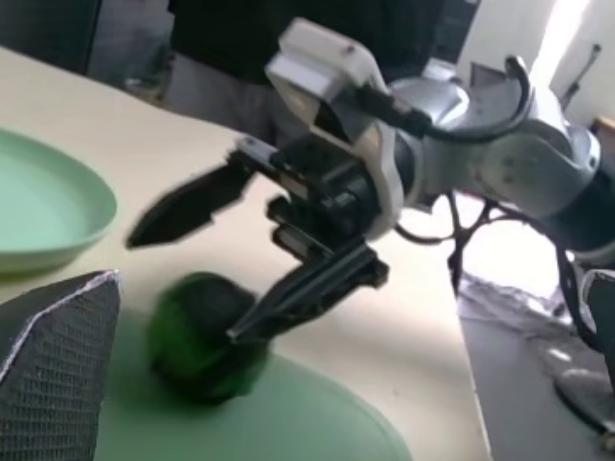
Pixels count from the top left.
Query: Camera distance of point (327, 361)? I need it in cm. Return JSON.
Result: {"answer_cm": 39.1}
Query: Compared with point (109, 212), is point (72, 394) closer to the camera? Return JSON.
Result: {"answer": true}
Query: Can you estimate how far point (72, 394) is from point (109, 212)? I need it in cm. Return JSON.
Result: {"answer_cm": 37.8}
